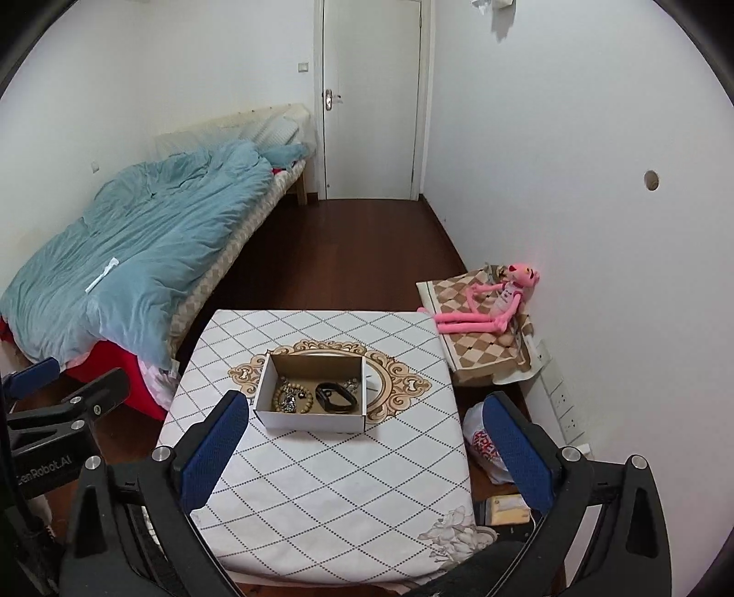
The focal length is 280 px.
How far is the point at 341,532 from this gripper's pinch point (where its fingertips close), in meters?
0.352

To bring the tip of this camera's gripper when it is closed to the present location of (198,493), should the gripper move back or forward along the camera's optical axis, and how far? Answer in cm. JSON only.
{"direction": "back", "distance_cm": 6.6}

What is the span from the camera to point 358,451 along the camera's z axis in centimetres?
43.2

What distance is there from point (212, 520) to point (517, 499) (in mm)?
778

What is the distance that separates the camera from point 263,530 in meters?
0.315

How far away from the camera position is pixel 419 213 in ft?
7.545

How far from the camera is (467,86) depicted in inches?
44.40

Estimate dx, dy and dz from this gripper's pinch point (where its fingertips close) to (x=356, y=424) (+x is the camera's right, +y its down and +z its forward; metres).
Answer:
(-0.014, 0.144, 0.302)

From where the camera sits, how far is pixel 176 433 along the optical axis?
0.419m

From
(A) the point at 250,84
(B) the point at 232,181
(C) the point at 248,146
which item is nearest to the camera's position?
(B) the point at 232,181

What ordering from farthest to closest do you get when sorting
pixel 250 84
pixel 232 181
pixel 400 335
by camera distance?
pixel 250 84, pixel 232 181, pixel 400 335

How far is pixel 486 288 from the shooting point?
99.2 centimetres

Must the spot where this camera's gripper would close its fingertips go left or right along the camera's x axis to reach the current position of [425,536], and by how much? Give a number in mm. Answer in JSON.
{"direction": "right", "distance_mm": 90}

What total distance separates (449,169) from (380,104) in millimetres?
921

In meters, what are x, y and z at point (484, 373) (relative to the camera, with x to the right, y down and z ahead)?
(0.379, 0.193, 0.828)

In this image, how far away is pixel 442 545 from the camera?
303 mm

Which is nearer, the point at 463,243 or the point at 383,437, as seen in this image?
the point at 383,437

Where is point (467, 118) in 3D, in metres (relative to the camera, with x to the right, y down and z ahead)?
(0.572, -1.080, 1.236)

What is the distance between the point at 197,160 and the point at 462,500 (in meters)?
2.256

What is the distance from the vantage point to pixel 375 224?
210.3cm

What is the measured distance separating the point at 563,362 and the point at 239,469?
857 millimetres

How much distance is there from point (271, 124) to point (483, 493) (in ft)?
8.598

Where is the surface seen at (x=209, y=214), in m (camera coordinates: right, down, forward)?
(-0.569, -0.356, 0.881)

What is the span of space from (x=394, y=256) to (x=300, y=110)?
4.748ft

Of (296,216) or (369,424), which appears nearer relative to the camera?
(369,424)

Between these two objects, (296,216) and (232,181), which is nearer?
(232,181)

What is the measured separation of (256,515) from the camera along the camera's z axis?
33.2 centimetres
